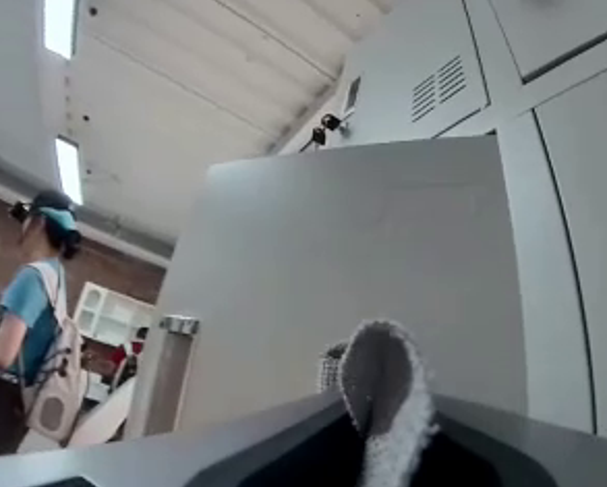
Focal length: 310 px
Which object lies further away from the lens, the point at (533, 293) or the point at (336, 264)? The point at (336, 264)
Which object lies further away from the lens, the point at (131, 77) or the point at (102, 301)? The point at (102, 301)
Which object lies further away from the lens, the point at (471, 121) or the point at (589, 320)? The point at (471, 121)
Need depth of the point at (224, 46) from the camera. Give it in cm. 175.5 centimetres
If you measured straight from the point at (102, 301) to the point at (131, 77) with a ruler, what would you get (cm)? 290.4 centimetres
